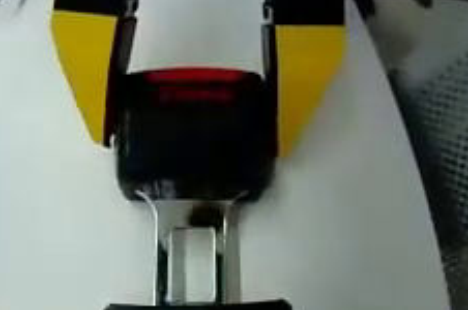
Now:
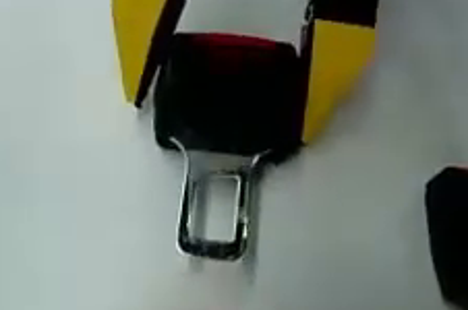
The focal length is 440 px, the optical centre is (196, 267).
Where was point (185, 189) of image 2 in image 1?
moved
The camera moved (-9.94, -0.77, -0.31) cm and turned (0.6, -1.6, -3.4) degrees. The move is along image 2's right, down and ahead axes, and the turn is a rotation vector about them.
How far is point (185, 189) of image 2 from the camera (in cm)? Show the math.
In image 1: it moved, so can't triangulate
Depth ≈ 15.1 cm
